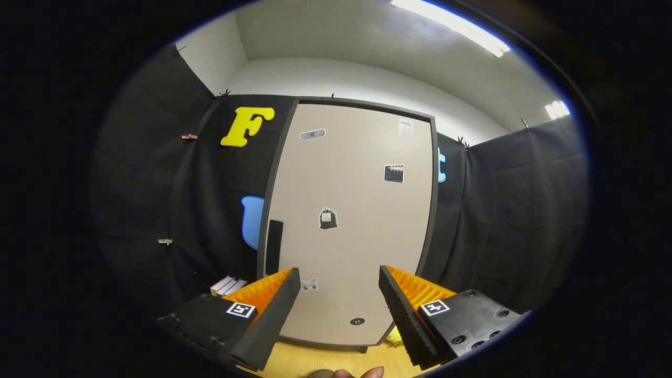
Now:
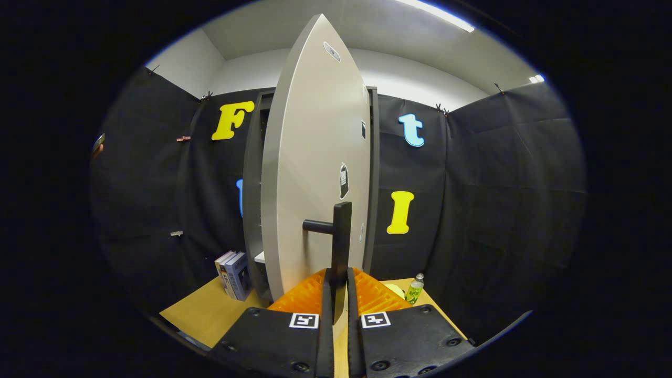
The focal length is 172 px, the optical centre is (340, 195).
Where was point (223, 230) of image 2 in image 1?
[218, 247]
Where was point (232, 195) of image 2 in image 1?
[234, 210]
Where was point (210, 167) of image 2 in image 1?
[217, 175]
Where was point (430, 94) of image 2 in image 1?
[452, 126]
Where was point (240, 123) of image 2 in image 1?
[256, 131]
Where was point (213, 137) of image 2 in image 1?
[222, 142]
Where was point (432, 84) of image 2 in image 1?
[454, 116]
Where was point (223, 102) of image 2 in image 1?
[240, 103]
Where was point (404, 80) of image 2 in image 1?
[429, 109]
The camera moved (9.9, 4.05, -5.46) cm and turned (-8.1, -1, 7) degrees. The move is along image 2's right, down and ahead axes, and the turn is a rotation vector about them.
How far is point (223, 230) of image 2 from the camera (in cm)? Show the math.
Match in image 1: (218, 247)
Lens distortion: too large to triangulate
Depth: about 78.0 cm
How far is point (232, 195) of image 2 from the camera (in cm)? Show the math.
Match in image 1: (234, 210)
Lens distortion: too large to triangulate
Depth: about 79.5 cm
